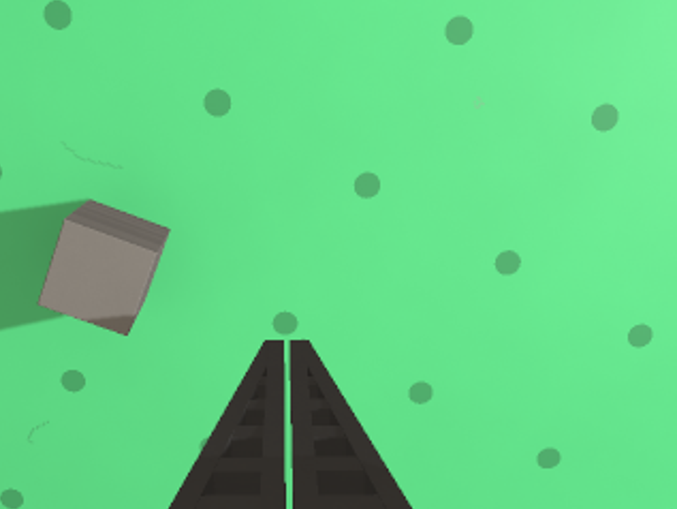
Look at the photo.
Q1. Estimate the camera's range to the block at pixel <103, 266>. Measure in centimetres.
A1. ~15.2cm

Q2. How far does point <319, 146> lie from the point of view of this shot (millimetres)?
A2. ~173mm

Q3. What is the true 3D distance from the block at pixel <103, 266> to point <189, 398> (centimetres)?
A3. ~5.7cm

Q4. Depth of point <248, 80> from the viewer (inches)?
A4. ~6.5in

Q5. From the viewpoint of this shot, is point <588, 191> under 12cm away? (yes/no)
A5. no

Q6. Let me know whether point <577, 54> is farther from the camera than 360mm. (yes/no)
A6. no

